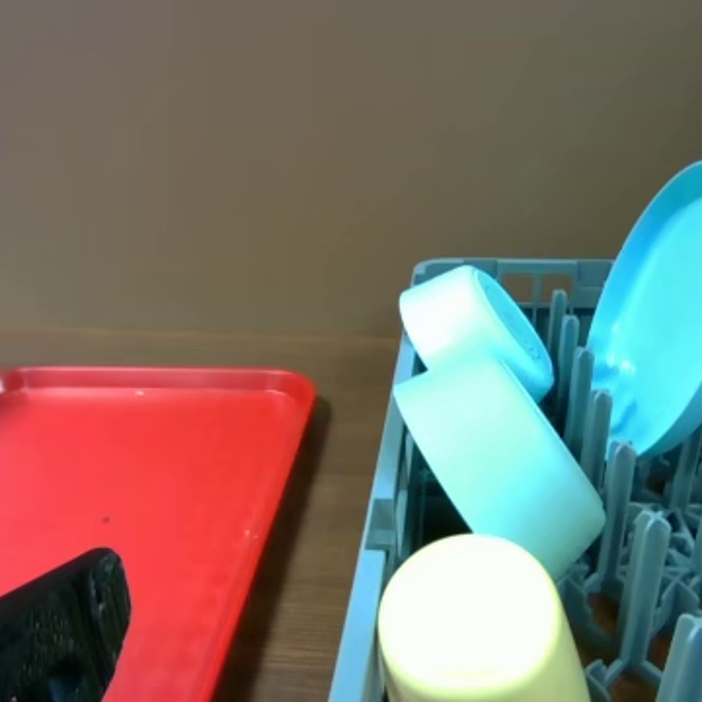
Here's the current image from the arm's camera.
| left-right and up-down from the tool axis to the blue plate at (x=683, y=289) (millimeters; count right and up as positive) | [165, -65] |
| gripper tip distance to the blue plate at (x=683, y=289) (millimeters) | 368 |
